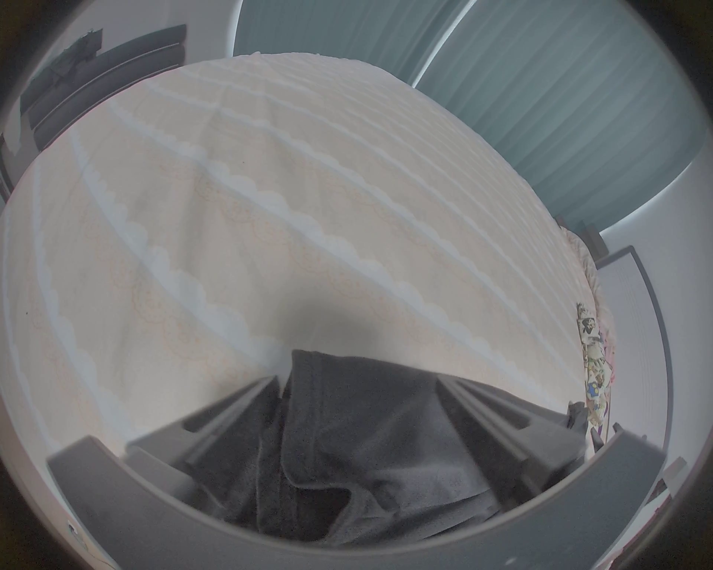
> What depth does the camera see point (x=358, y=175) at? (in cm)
Depth: 16.9 cm.
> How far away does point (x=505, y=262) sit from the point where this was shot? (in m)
Depth: 0.223 m.
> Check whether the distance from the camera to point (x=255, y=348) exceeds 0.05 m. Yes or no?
Yes.
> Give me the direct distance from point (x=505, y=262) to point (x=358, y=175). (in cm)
Straight line: 22.3 cm.
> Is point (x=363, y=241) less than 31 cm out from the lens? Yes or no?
Yes.
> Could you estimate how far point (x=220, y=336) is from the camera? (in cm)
Approximately 8.3 cm.
